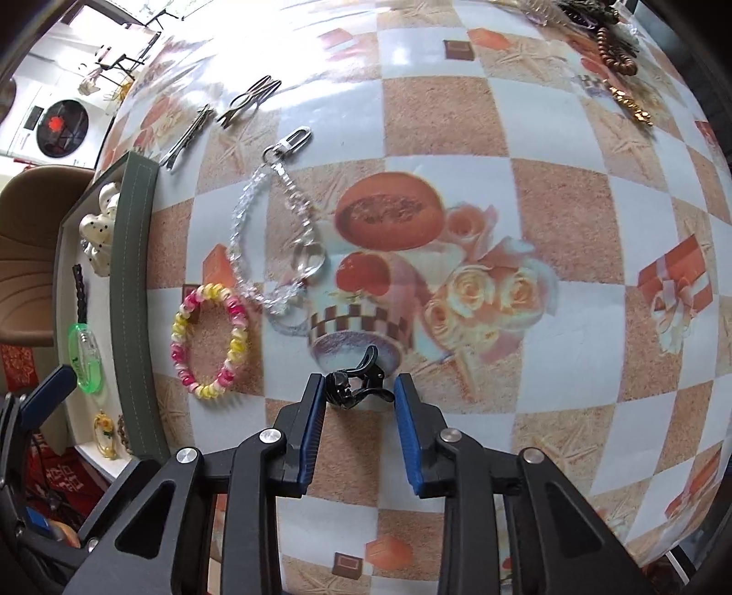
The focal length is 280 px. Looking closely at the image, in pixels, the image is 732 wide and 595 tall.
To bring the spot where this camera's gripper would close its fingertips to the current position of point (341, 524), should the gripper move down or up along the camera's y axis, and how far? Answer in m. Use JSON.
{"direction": "down", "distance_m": 0.093}

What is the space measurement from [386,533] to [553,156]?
23.4 cm

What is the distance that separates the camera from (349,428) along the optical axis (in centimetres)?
13.5

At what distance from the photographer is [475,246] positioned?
12.0 cm

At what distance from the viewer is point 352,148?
0.134 metres

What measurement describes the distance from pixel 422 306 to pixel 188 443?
19.1 cm

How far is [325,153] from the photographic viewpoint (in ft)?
0.451

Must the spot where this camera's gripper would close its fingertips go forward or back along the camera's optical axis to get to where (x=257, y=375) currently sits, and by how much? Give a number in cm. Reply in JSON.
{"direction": "forward", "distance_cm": 1.9}

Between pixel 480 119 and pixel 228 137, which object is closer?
pixel 480 119

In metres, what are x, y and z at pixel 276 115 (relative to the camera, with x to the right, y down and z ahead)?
(-0.054, -0.130, 0.147)

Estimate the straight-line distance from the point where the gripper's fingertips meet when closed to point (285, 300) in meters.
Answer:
0.059

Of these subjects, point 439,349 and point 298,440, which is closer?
point 298,440

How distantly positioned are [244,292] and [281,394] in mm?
59

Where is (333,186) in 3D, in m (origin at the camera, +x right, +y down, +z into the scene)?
(-0.013, -0.066, 0.136)

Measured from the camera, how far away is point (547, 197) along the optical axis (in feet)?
0.360

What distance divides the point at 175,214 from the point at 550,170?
244 mm

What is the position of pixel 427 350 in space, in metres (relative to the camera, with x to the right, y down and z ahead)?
(0.031, 0.017, 0.126)

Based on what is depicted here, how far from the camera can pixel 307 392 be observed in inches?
4.13

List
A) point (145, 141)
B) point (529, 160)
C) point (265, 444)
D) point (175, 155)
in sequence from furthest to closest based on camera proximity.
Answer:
point (145, 141)
point (175, 155)
point (529, 160)
point (265, 444)

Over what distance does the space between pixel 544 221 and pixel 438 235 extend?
2.19 inches

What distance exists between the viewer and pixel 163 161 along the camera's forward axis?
160 millimetres

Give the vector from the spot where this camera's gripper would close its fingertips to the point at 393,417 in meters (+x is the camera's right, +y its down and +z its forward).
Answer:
(0.016, 0.014, 0.000)

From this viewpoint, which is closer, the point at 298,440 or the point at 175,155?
the point at 298,440

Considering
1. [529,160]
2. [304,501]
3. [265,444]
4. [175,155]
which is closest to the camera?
[265,444]

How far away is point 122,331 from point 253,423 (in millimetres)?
121

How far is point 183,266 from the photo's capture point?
164mm

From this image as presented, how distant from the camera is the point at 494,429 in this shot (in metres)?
0.117
